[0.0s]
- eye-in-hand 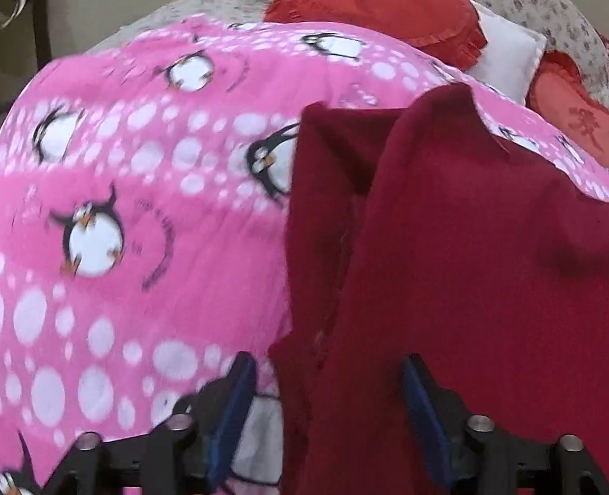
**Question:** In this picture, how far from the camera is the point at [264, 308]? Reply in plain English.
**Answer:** Its depth is about 0.146 meters.

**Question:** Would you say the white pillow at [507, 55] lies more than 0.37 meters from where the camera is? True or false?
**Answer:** True

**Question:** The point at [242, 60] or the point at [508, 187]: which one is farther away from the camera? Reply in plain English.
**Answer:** The point at [242, 60] lies farther out.

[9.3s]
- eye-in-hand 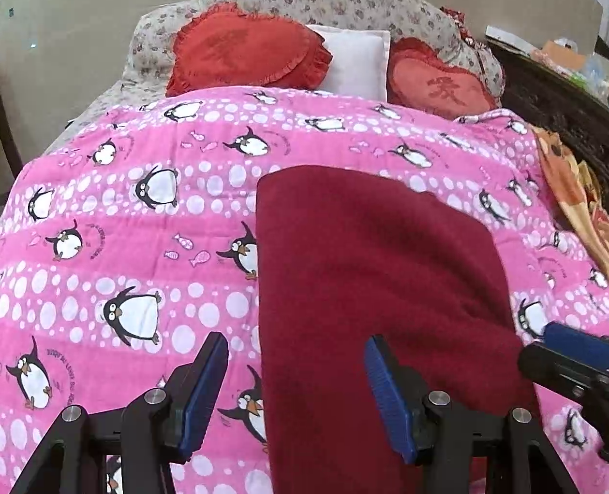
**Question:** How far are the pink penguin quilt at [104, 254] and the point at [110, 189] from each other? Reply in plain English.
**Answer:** 0.090 meters

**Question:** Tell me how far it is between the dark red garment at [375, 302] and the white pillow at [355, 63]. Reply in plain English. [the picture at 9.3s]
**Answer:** Just about 0.747 meters.

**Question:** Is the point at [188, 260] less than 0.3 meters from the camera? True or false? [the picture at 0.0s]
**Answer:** True

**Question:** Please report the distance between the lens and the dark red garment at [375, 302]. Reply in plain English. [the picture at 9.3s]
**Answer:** It's 0.171 meters away.

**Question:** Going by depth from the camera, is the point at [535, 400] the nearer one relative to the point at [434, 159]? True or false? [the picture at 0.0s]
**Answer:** True

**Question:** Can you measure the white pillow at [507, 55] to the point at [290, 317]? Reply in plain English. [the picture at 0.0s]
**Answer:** The distance is about 0.737 meters.

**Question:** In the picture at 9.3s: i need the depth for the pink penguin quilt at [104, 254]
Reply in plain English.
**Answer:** That's 0.231 meters.

